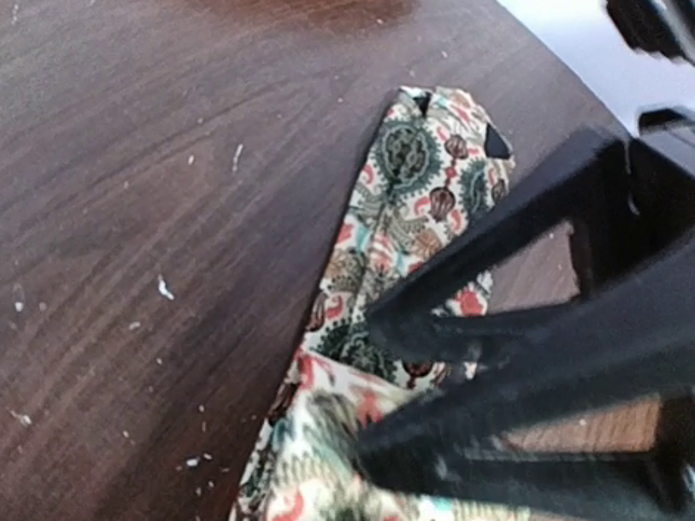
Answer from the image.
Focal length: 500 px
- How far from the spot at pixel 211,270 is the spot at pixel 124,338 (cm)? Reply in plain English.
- The vector from the spot at pixel 124,338 to the spot at pixel 211,270 has a length of 3.8 cm.
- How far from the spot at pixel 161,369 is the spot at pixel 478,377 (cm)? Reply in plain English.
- The vector from the spot at pixel 478,377 to the spot at pixel 161,369 has a length of 10.4 cm.
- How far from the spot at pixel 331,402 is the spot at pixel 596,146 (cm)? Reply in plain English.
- The vector from the spot at pixel 596,146 to the spot at pixel 331,402 has a length of 8.4 cm.
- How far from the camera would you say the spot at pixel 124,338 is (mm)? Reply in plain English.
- The z-distance from the camera to the spot at pixel 124,338 is 143 mm.
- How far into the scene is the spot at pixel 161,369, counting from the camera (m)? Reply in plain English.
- Looking through the camera, the spot at pixel 161,369 is about 0.144 m away.
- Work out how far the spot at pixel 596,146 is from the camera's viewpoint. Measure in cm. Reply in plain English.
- Looking through the camera, the spot at pixel 596,146 is about 10.6 cm away.
